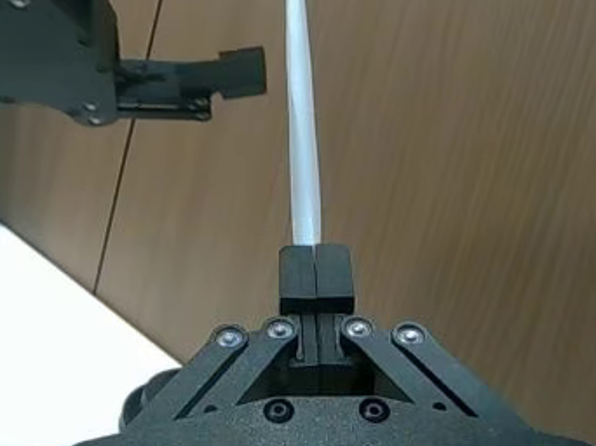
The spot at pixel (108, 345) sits 70.6 cm from the camera.
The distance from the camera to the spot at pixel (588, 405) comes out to 41.2 cm.
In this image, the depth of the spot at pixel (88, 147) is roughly 89.1 cm.
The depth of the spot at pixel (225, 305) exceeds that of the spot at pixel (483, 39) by 18.5 cm.
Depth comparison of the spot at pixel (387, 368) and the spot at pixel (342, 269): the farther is the spot at pixel (342, 269).
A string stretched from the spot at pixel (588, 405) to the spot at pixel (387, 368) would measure 31.3 cm.
